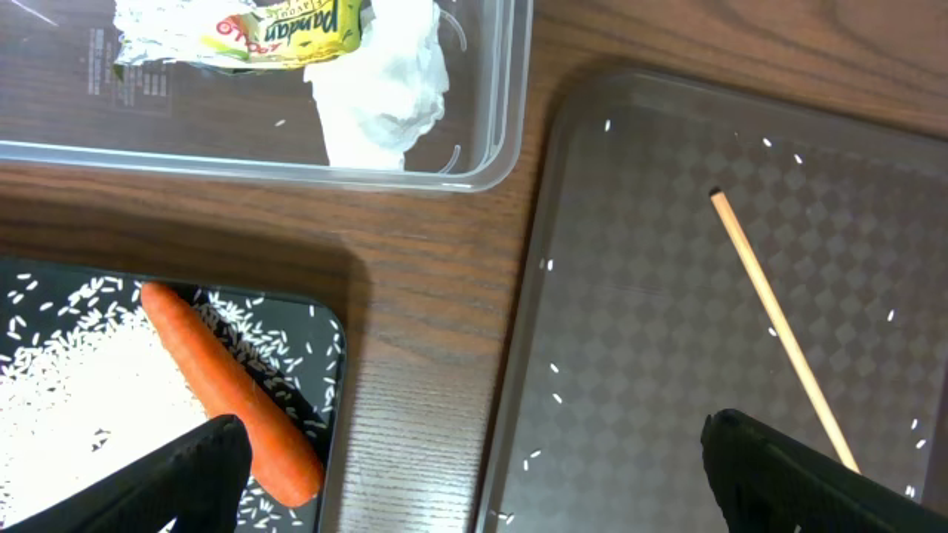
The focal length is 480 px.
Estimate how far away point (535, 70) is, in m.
0.279
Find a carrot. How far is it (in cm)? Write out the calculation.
Location: (288, 468)
Opposite edges: (143, 287), (312, 497)
Apparent span = sqrt((312 - 143)**2 + (497 - 287)**2) = 270 px
True span ~ 14.0 cm
Distance = focal length * true span / apparent span = 480 * 14.0 / 270 = 24.9 cm
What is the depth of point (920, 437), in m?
0.306
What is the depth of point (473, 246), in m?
0.279
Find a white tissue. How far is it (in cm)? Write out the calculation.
Location: (379, 88)
Opposite edges: (313, 85), (448, 85)
Apparent span = 448 - 313 = 135 px
True span ~ 7.0 cm
Distance = focal length * true span / apparent span = 480 * 7.0 / 135 = 24.9 cm
